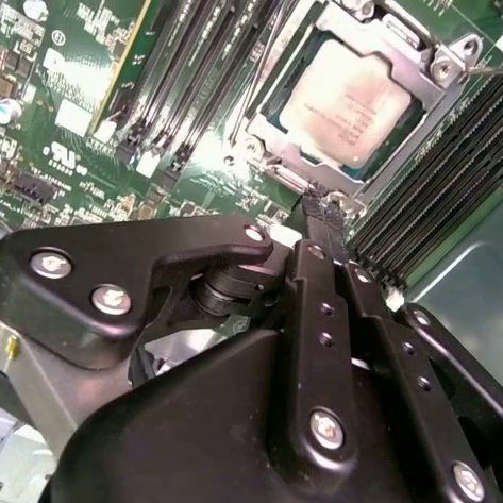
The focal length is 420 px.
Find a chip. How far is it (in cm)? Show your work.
Position in the image: (346, 105)
Edge pixels: (311, 156), (377, 57)
Apparent size = √((377 − 311)² + (156 − 57)²) = 119 px
Physical size ≈ 4.6 cm
Depth = focal length × physical size ÷ apparent size = 420 × 4.6 ÷ 119 = 16.2 cm
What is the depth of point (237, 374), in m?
0.073
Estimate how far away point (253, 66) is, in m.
0.169
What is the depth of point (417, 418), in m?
0.074
